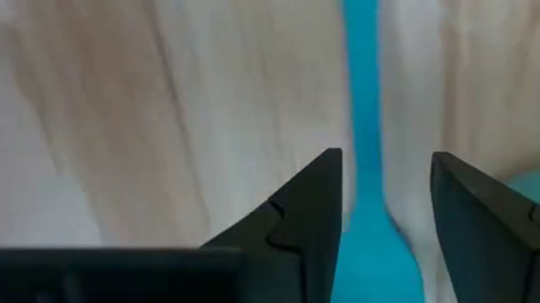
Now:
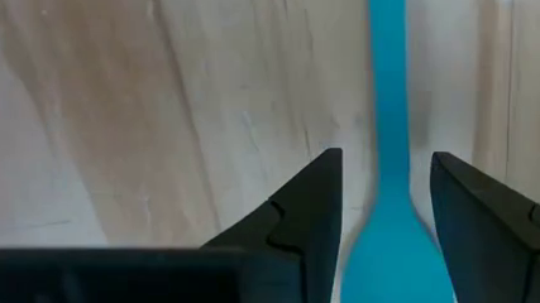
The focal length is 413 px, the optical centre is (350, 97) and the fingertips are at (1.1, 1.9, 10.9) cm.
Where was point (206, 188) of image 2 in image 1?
[198, 196]
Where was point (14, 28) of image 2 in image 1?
[24, 53]
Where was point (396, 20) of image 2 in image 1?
[370, 45]
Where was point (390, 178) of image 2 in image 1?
[365, 183]
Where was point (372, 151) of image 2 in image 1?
[349, 159]
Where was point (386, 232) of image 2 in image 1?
[362, 235]
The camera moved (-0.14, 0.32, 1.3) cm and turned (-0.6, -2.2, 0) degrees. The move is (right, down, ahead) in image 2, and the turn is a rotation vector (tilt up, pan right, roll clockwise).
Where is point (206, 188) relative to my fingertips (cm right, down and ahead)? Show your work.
Same point in image 1: (198, 196)
Lens distortion: small
Without the rotation = (198, 196) rotated by (0.6, 2.2, 0) degrees = (216, 190)
Disparity in x = 216 - 206 = 10 px
Pixels from centre = 216 - 350 = -134 px
Depth = (focal length * move right - pixels from centre * move ahead) / disparity = (413 * (-0.14) - (-134) * 1.3) / 10 = (-57.82 - (-174.2)) / 10 = 116.38 / 10 = 11.6 cm
Right of the camera = (x - centre x) * depth / focal length = (206 - 350) * 11.6 / 413 = -4.0 cm
Down from the camera = (y - centre y) * depth / focal length = (188 - 97) * 11.6 / 413 = 2.6 cm
Offset = (right, down, depth) - fingertips = (-4.0, 2.6, 11.6) - (1.1, 1.9, 10.9) = (-5.1, 0.7, 0.7) cm
Between the fingers? no
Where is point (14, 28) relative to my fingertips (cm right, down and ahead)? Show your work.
Same point in image 1: (24, 53)
Lens distortion: small
Without the rotation = (24, 53) rotated by (0.6, 2.2, 0) degrees = (49, 50)
Disparity in x = 49 - 14 = 35 px
Pixels from centre = 49 - 350 = -301 px
Depth = (focal length * move right - pixels from centre * move ahead) / disparity = (413 * (-0.14) - (-301) * 1.3) / 35 = (-57.82 - (-391.3)) / 35 = 333.48 / 35 = 9.5 cm
Right of the camera ≈ -7.9 cm
Down from the camera ≈ -1.6 cm
Offset = (right, down, depth) - fingertips = (-7.9, -1.6, 9.5) - (1.1, 1.9, 10.9) = (-9.0, -3.5, -1.4) cm
Between the fingers? no
